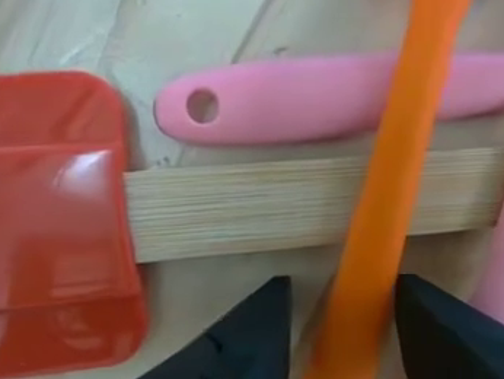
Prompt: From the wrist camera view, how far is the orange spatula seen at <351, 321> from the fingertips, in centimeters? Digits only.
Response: 1.3

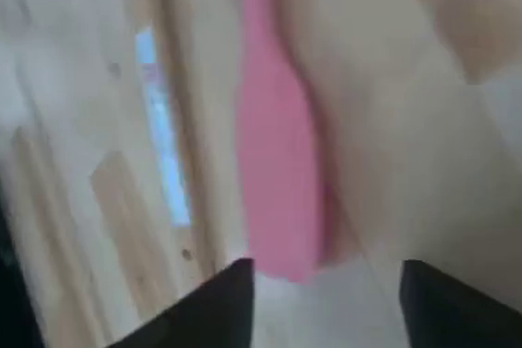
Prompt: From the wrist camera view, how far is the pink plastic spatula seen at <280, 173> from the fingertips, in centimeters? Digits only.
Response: 3.6

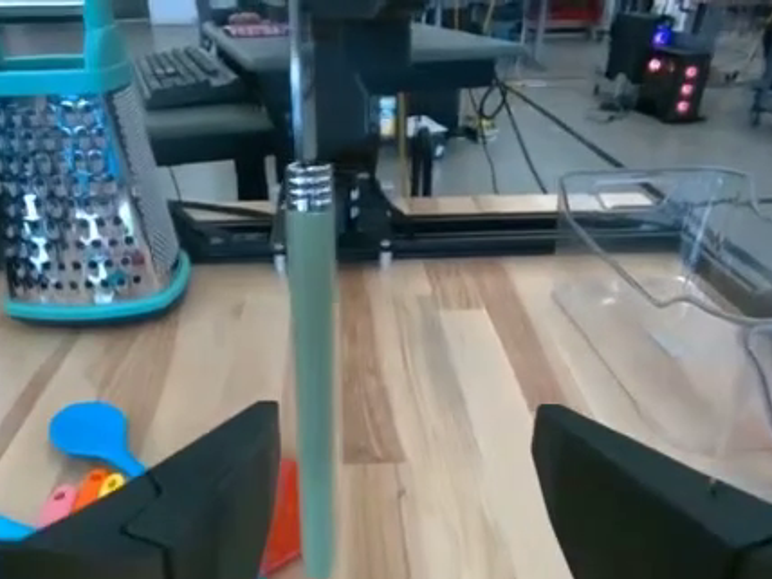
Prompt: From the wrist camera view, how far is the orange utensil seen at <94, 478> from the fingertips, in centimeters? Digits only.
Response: 29.9

